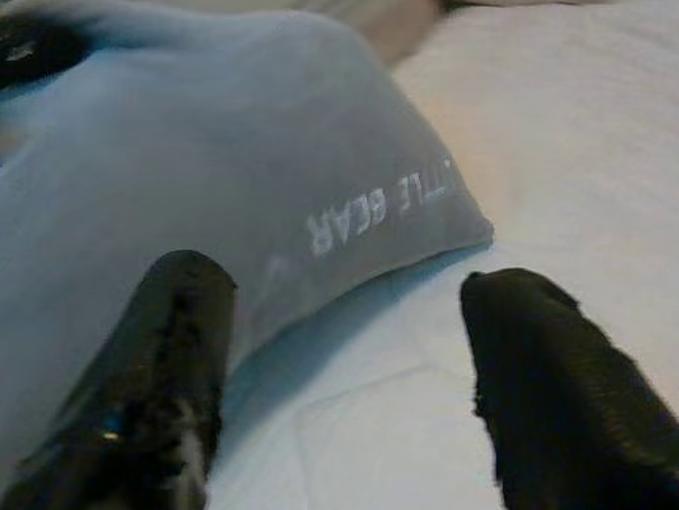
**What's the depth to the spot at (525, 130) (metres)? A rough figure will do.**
0.58 m

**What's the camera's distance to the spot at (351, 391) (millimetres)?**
331 mm

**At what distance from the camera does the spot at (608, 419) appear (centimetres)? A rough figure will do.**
6 cm

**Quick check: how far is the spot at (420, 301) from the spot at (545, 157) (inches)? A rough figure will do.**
10 in

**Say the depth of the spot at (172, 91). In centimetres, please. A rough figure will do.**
26 cm

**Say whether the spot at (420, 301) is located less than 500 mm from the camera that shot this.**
Yes

